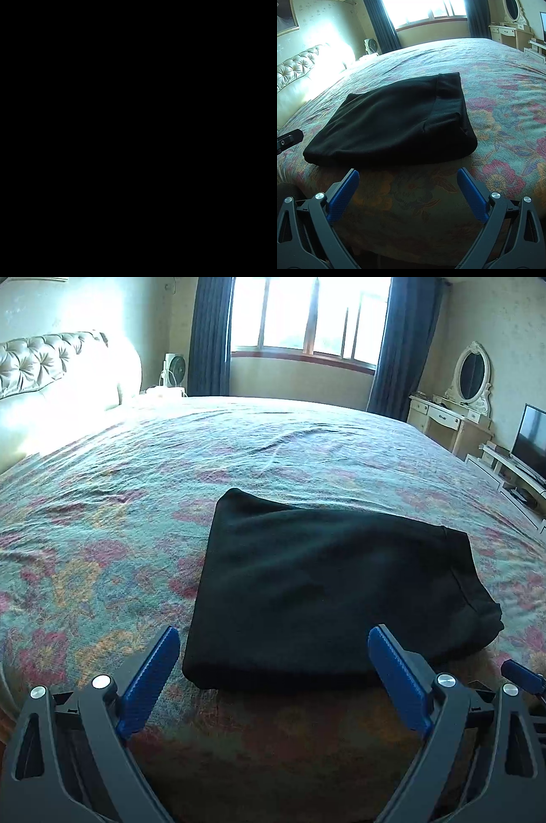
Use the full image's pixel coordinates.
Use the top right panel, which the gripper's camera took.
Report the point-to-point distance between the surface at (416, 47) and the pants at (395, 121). approx 131.4 cm
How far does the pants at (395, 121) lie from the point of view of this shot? Maybe 20.0 cm.
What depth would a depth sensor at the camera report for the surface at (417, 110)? Estimated at 20.6 cm.
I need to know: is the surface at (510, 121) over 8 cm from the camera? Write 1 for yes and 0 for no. 1
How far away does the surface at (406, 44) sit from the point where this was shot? I'd say 272.3 cm.
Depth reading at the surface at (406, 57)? The depth is 78.9 cm.
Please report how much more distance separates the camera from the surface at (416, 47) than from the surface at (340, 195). By about 106.8 cm.
